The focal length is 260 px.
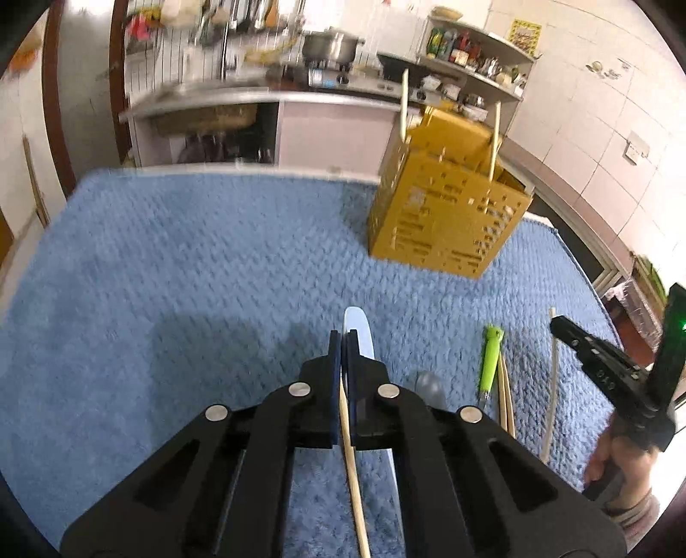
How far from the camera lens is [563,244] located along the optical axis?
1.563 feet

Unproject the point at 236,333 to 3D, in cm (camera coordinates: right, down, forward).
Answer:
(-8.8, 4.9, 20.4)

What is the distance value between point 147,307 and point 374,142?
1226 mm

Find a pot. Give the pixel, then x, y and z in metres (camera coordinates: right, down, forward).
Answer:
(332, 45), at (-0.044, -0.971, 0.816)

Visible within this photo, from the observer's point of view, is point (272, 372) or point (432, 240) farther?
point (432, 240)

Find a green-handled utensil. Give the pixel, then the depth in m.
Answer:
(491,360), 0.225 m

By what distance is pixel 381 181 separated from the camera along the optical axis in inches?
11.66

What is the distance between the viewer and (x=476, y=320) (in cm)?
26.7

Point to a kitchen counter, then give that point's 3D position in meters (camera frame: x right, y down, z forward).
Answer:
(274, 98), at (-0.248, -0.635, 0.792)

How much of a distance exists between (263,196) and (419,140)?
209 millimetres

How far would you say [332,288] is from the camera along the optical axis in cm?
25.6

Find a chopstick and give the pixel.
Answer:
(351, 463)

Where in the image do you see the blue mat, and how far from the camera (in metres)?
(193, 266), 0.237 metres

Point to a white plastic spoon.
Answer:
[360, 330]

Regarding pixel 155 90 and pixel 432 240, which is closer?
pixel 432 240

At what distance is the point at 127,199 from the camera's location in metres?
0.28

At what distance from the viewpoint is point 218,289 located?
228 mm

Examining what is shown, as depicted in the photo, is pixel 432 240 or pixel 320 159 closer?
pixel 432 240

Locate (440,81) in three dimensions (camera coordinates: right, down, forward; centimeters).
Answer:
(64.1, -126.1, 132.1)

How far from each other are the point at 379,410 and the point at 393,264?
23.6cm

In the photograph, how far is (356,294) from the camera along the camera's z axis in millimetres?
257

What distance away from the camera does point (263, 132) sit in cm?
100.8

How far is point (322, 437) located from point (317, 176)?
0.38m
